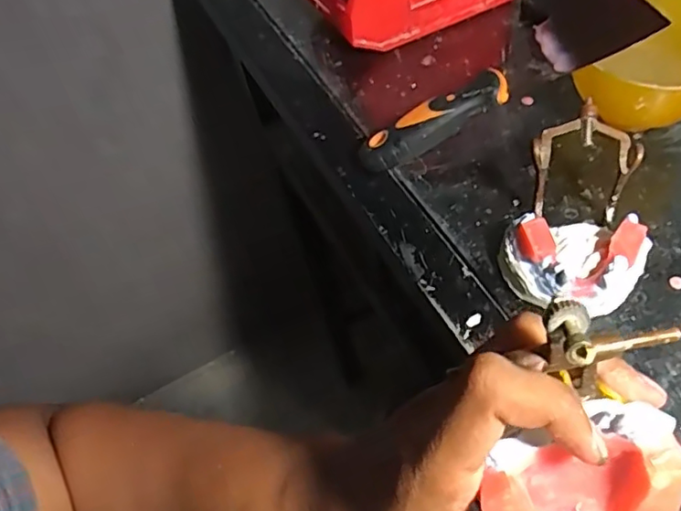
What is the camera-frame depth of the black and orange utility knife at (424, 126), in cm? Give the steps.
Edge pixels: (364, 166), (505, 76)
Actual size parallel to the image plane ≈ 11.4 cm
Apparent size = √((505 − 364)² + (166 − 76)²) = 167 px
Focal length ≈ 580 px
Distance from the camera = focal length × actual size ÷ apparent size = 580 × 11.4 ÷ 167 = 39.6 cm
